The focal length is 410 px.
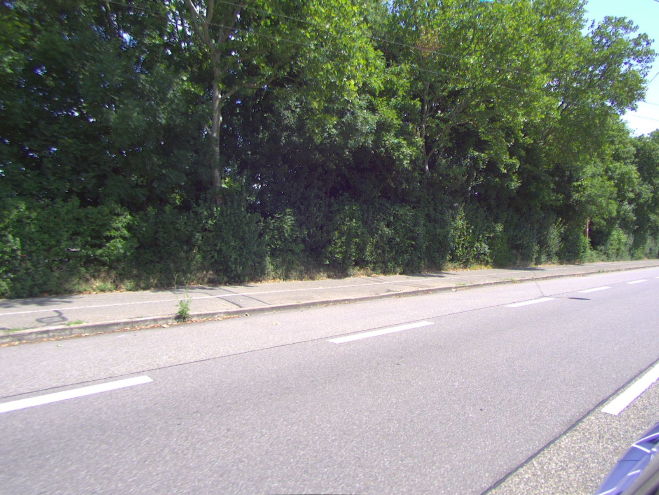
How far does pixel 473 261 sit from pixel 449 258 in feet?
7.57

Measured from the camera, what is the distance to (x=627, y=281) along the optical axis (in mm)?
18527

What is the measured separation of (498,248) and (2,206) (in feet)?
77.7

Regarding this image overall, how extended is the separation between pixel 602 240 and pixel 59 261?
4522cm

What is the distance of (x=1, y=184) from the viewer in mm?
9448

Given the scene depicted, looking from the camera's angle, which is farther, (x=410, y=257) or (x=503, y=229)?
(x=503, y=229)

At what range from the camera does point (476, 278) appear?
17.6m

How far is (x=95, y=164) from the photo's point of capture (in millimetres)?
10965

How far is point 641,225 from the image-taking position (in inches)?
1741

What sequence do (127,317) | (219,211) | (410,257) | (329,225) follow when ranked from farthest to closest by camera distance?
(410,257) > (329,225) > (219,211) > (127,317)

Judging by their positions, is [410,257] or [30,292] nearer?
[30,292]

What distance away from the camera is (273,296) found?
10.7 meters

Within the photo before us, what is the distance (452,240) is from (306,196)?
30.9 feet

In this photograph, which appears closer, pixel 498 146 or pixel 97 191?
pixel 97 191

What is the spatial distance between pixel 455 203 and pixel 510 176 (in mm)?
3685

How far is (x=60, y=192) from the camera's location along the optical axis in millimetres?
10165

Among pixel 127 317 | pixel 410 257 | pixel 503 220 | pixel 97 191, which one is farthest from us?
pixel 503 220

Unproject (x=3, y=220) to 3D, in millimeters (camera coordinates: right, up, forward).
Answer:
(-7493, 585, 9148)

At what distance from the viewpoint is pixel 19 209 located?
917 cm

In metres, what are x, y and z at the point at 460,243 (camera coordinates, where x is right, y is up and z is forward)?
(6.89, 0.22, 21.82)

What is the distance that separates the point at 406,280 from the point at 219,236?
710cm

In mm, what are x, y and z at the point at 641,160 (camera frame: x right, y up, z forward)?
(34167, 9144, 45755)

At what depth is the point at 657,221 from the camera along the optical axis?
48.6m
